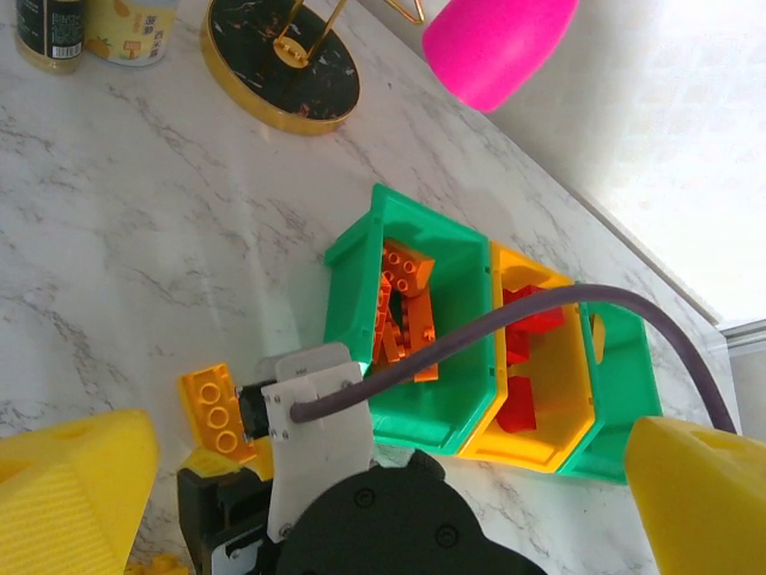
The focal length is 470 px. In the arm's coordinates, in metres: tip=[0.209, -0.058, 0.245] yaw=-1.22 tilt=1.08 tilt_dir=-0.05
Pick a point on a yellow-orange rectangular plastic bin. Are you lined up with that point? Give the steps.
Yellow-orange rectangular plastic bin: at (557, 365)
Spot straight below the gripper: (145, 473)
Gap right in the image: about 0.328 m
Gap up in the image: about 0.107 m
Image right, in the arm's axes = (cos(yaw), sin(yaw)) = (cos(-1.22), sin(-1.22)) = (0.344, -0.939)
Image up, in the arm's axes = (-sin(yaw), cos(yaw)) = (0.939, 0.344)
Move = gap right * image right + gap up * image up = 0.328 * (0.344, -0.939) + 0.107 * (0.939, 0.344) = (0.213, -0.271) m
New position = tip + move = (0.209, -0.058) + (0.213, -0.271) = (0.422, -0.329) m
Length of the move = sqrt(0.213^2 + (-0.271)^2) = 0.345 m
Lined up (within 0.02 m)? 0.345 >= 0.02, so no
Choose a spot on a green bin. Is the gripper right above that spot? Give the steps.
Green bin: at (461, 296)
Spot straight below the gripper: (145, 473)
Gap right in the image: about 0.211 m
Gap up in the image: about 0.149 m
Image right, in the arm's axes = (cos(yaw), sin(yaw)) = (cos(-1.22), sin(-1.22)) = (0.344, -0.939)
Image up, in the arm's axes = (-sin(yaw), cos(yaw)) = (0.939, 0.344)
Move = gap right * image right + gap up * image up = 0.211 * (0.344, -0.939) + 0.149 * (0.939, 0.344) = (0.212, -0.147) m
New position = tip + move = (0.209, -0.058) + (0.212, -0.147) = (0.421, -0.205) m
Length of the move = sqrt(0.212^2 + (-0.147)^2) = 0.258 m
Lined up (within 0.02 m)? 0.258 >= 0.02, so no
